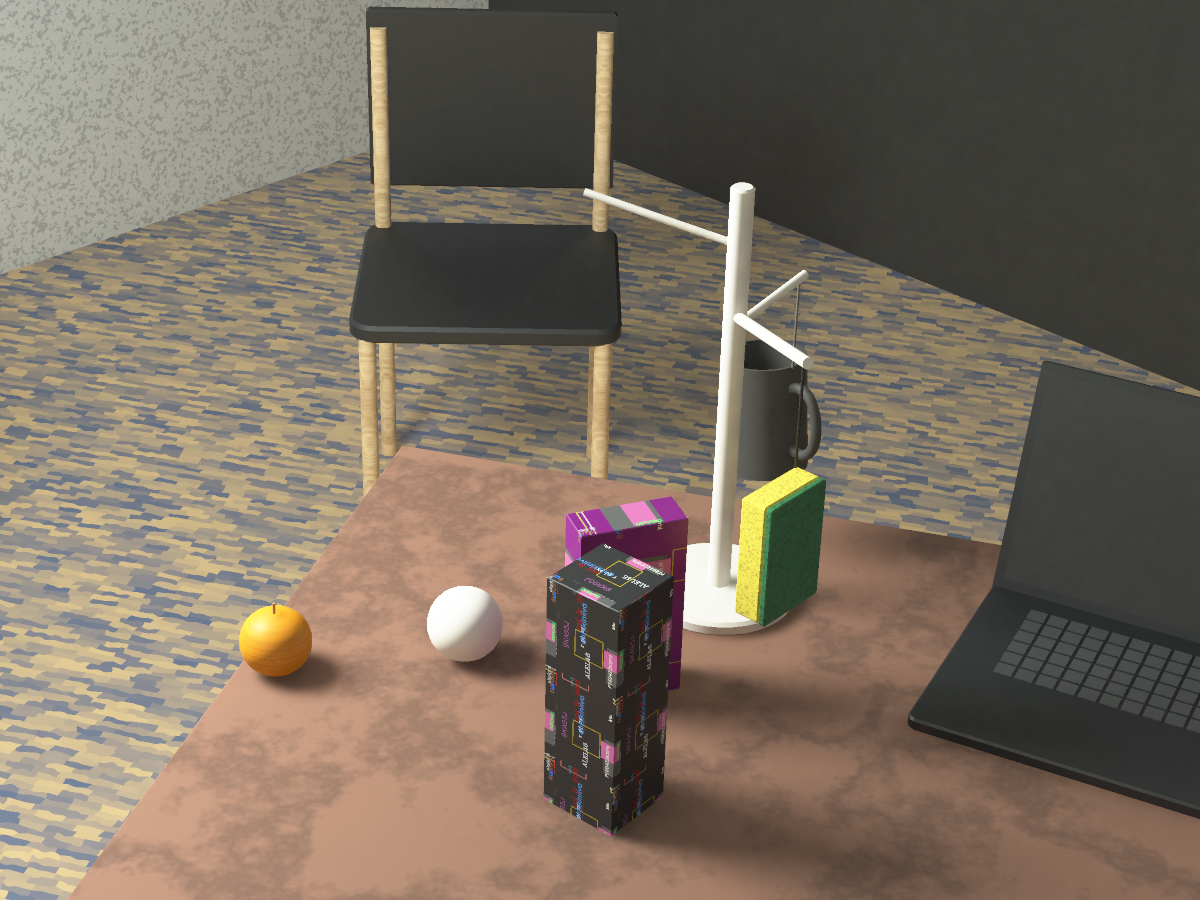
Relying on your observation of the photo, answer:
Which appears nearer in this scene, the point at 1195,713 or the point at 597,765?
the point at 597,765

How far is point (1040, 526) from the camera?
2.03 metres

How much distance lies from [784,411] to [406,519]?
0.40 metres

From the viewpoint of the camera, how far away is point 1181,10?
4.12m

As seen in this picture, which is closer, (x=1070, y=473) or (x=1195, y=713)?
(x=1195, y=713)

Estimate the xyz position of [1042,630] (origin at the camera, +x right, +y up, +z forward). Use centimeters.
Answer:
(40.0, -16.3, 199.4)

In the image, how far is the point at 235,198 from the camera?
16.704 feet

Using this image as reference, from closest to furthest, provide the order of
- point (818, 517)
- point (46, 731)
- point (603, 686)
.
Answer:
point (603, 686) < point (818, 517) < point (46, 731)

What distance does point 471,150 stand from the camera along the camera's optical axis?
379.8cm

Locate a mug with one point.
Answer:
[774, 414]

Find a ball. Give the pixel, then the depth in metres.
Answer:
(464, 623), 1.912 metres

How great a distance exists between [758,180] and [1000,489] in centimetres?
126.9

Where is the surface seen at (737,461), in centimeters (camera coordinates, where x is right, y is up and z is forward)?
(12.3, -1.0, 198.2)

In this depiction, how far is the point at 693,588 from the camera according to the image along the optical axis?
203.8cm

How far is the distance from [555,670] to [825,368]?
2777mm

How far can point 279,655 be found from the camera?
1.89m

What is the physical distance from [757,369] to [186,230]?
120.77 inches

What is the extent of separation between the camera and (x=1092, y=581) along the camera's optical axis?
2019 mm

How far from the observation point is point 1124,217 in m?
4.37
